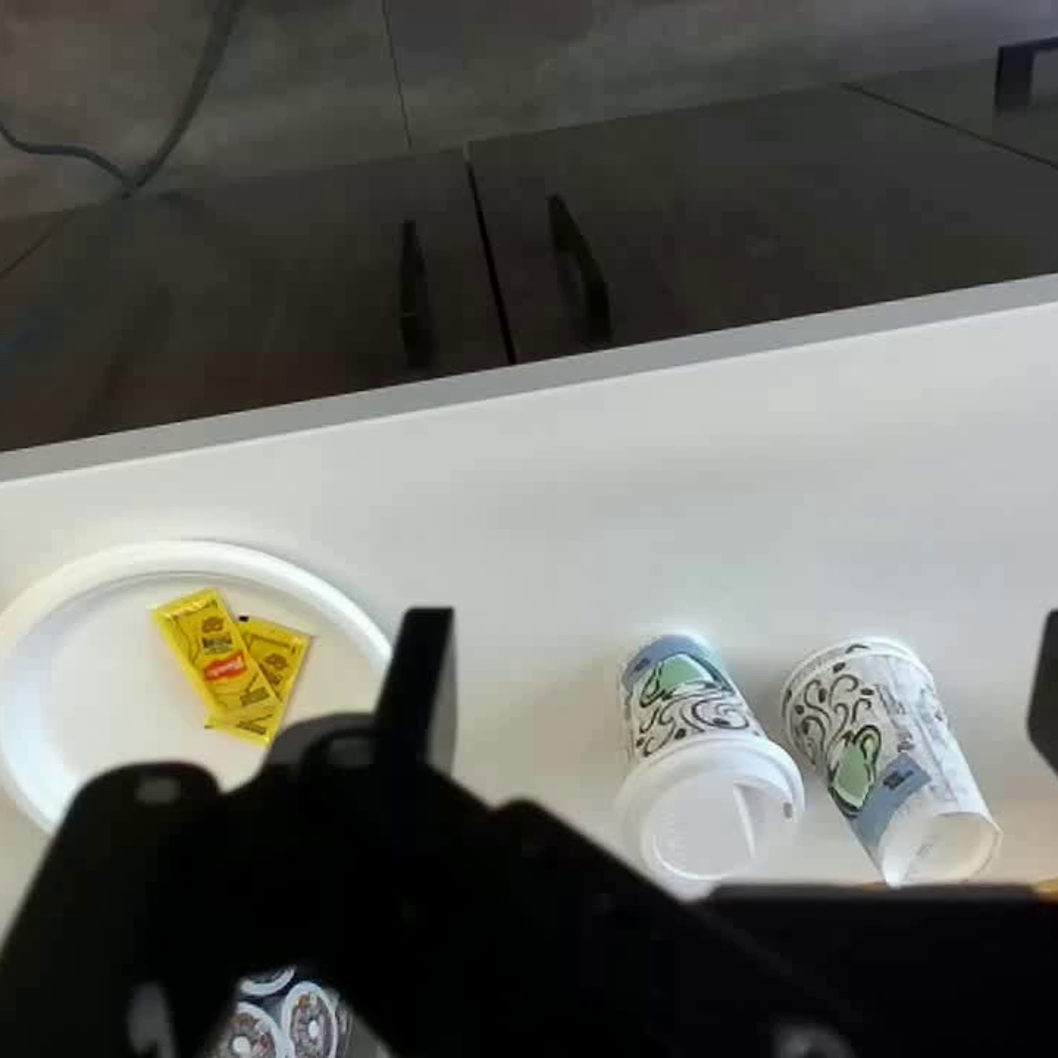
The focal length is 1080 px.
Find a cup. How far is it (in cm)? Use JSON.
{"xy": [863, 714], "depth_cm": 57.2}
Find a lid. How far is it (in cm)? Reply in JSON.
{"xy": [713, 798], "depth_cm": 49.6}
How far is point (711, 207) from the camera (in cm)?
80.1
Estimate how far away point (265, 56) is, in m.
1.231
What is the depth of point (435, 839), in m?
0.095
